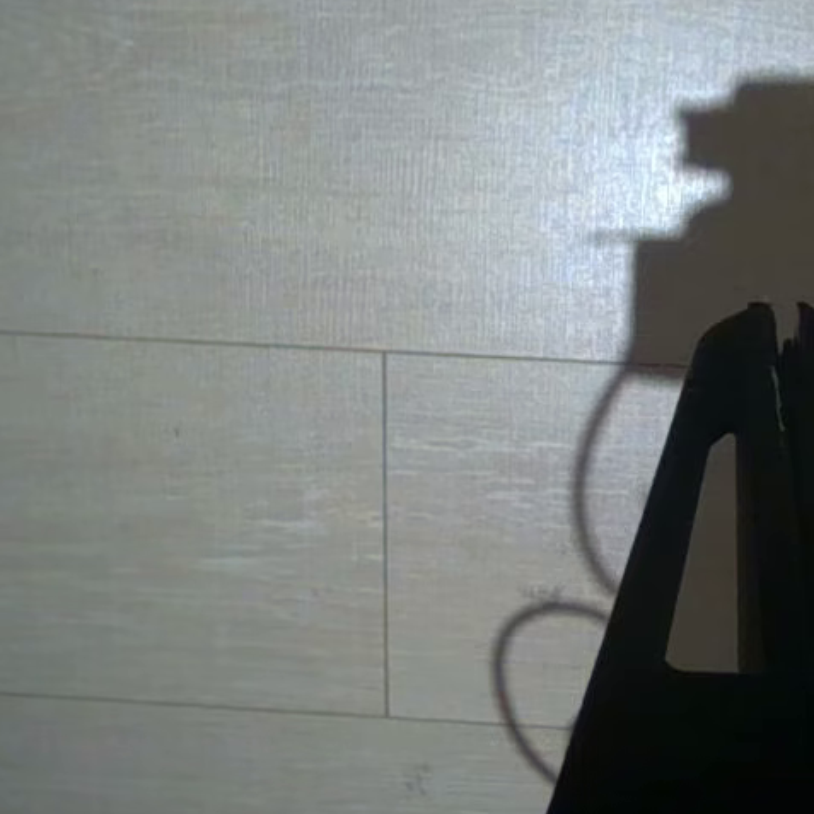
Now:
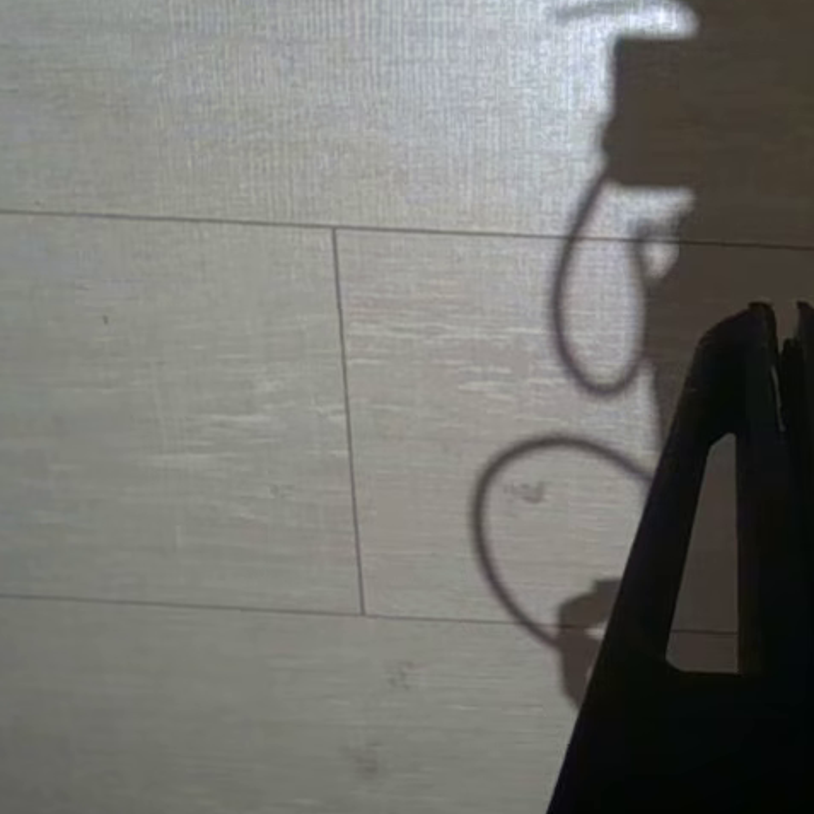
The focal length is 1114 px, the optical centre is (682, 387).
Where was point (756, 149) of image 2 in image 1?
[750, 285]
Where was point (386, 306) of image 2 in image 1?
[425, 421]
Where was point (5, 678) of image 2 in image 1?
[42, 780]
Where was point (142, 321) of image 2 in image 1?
[209, 434]
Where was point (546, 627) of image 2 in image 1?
[558, 728]
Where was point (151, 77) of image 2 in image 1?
[238, 223]
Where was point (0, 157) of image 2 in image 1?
[103, 290]
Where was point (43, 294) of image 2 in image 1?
[124, 409]
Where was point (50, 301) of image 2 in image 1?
[130, 415]
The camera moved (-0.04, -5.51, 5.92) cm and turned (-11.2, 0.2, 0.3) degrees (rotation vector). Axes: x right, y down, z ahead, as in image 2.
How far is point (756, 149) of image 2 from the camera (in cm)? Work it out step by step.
In image 1: (750, 285)
Lens distortion: small
Corrected for the turn = (750, 285) rotated by (11.2, -0.2, -0.3) degrees = (747, 58)
Shift in y = 58 − 149 = -91 px
Pixels from centre = 58 − 387 = -329 px
Depth = (focal length × move down − pixels from centre × move ahead) ÷ shift = (1114 × (-5.51) − (-329) × 5.92) ÷ (-91) = (-6138.14 − (-1947.68)) ÷ (-91) = -4190.46 ÷ (-91) = 46.0 cm
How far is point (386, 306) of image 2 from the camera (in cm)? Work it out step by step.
In image 1: (425, 421)
Lens distortion: small
Corrected for the turn = (425, 421) rotated by (11.2, -0.2, -0.3) degrees = (417, 203)
Shift in y = 203 − 306 = -103 px
Pixels from centre = 203 − 387 = -184 px
Depth = (focal length × move down − pixels from centre × move ahead) ÷ shift = (1114 × (-5.51) − (-184) × 5.92) ÷ (-103) = (-6138.14 − (-1089.28)) ÷ (-103) = -5048.86 ÷ (-103) = 49.0 cm
